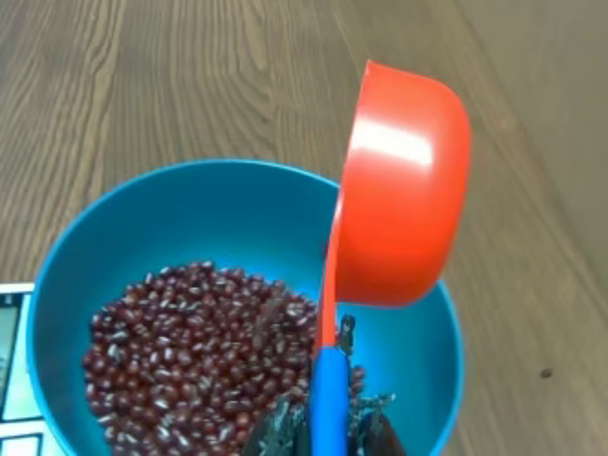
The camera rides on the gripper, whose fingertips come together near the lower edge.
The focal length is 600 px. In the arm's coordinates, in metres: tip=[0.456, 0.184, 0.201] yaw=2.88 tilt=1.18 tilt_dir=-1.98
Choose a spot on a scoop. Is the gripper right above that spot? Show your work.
Scoop: pixel (407, 162)
Where the gripper would land: (341, 444)
Offset right in the picture ≈ 0.010 m
Offset up in the picture ≈ 0.059 m
Picture right, in the arm's axes = (cos(yaw), sin(yaw)) = (cos(2.88), sin(2.88)) = (-0.966, 0.259)
Picture up, in the arm's axes = (-sin(yaw), cos(yaw)) = (-0.259, -0.966)
Move = offset right · picture right + offset up · picture up = 0.010 · (-0.966, 0.259) + 0.059 · (-0.259, -0.966) = (-0.025, -0.054) m
Target = tip + move = (0.456, 0.184) + (-0.025, -0.054) = (0.431, 0.130) m
Distance to move = √((-0.025)² + (-0.054)²) = 0.060 m
Lined up (within 0.02 m)? 0.060 ≥ 0.02, so no
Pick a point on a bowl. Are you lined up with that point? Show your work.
Bowl: pixel (228, 211)
Where the gripper would land: (341, 444)
Offset right in the picture ≈ -0.015 m
Offset up in the picture ≈ 0.164 m
Picture right, in the arm's axes = (cos(yaw), sin(yaw)) = (cos(2.88), sin(2.88)) = (-0.966, 0.259)
Picture up, in the arm's axes = (-sin(yaw), cos(yaw)) = (-0.259, -0.966)
Move = offset right · picture right + offset up · picture up = -0.015 · (-0.966, 0.259) + 0.164 · (-0.259, -0.966) = (-0.028, -0.162) m
Target = tip + move = (0.456, 0.184) + (-0.028, -0.162) = (0.428, 0.022) m
Distance to move = √((-0.028)² + (-0.162)²) = 0.164 m
Lined up (within 0.02 m)? 0.164 ≥ 0.02, so no
